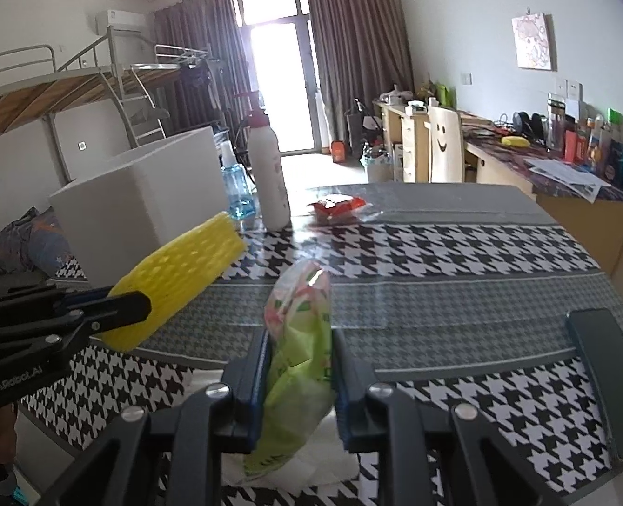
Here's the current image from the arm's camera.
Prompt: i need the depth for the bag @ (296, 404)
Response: 7.8 cm from the camera.

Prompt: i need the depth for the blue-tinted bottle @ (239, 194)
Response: 44.1 cm from the camera.

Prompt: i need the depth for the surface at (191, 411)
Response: 6.4 cm from the camera.

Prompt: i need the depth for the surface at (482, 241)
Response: 32.4 cm from the camera.

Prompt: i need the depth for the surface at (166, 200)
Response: 25.3 cm from the camera.

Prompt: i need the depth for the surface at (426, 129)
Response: 153.8 cm from the camera.

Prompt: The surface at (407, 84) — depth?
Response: That's 301.3 cm.

